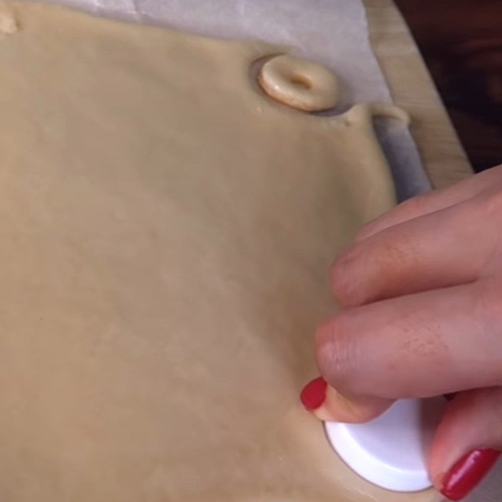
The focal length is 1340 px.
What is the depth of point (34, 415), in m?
0.297
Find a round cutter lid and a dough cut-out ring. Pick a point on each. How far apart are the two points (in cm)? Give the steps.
Round cutter lid: pixel (391, 444), depth ≈ 31.8 cm
Dough cut-out ring: pixel (299, 83), depth ≈ 40.1 cm
Gap in the image plane ≈ 9.8 cm
Depth gap = 40.1 − 31.8 = 8.3 cm
Straight-line distance = √(gap in the image plane² + depth gap²) = √(9.8² + 8.3²) = 12.8 cm
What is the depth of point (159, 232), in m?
0.338
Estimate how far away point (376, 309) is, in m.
0.284
